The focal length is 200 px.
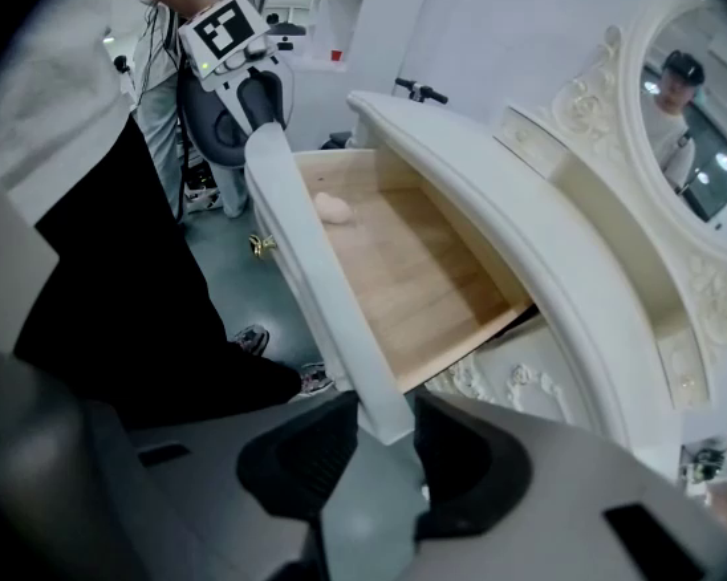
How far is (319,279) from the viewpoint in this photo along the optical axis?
118 millimetres

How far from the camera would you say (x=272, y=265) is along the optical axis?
0.948 m

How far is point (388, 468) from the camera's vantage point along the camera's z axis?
0.604 m

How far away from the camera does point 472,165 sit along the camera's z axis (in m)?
0.186

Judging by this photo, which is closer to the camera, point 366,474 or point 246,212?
point 366,474

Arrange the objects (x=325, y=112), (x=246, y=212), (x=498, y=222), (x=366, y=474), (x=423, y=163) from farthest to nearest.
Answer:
1. (x=246, y=212)
2. (x=325, y=112)
3. (x=366, y=474)
4. (x=423, y=163)
5. (x=498, y=222)

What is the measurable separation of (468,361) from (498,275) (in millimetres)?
142

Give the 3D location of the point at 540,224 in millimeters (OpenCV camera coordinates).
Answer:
(180, -69, 154)

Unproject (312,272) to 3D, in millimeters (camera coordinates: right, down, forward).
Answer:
(-31, -11, 119)

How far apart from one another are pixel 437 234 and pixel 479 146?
16.5 cm

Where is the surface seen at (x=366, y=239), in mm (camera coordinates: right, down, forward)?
(4, -74, 285)

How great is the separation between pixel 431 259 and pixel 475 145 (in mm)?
202

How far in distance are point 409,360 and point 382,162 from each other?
30.3 centimetres

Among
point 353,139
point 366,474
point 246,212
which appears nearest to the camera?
point 353,139

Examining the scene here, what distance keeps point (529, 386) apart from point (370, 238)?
0.277 meters

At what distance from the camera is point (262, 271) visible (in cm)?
92.4

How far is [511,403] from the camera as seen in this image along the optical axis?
187 millimetres

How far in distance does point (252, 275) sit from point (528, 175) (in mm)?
1052

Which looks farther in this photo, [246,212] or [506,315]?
[246,212]

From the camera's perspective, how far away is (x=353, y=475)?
58.5 cm

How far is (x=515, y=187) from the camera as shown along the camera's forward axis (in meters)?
0.188

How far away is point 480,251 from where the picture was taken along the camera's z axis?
289 millimetres

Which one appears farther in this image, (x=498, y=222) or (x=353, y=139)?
(x=353, y=139)
